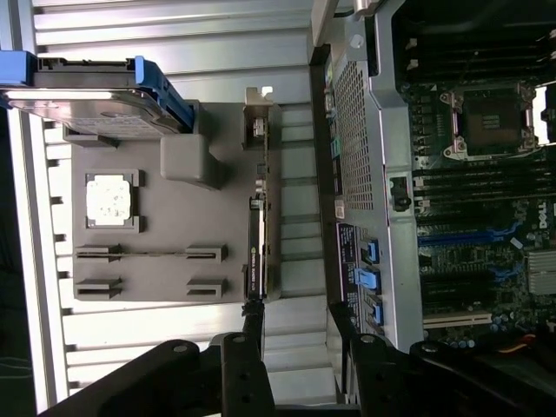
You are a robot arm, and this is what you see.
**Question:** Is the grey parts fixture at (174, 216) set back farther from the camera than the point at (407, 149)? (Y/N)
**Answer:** Y

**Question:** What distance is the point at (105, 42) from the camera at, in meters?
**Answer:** About 0.359 meters from the camera.

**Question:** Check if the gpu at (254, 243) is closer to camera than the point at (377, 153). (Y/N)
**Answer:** N

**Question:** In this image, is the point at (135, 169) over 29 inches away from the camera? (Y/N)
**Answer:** N

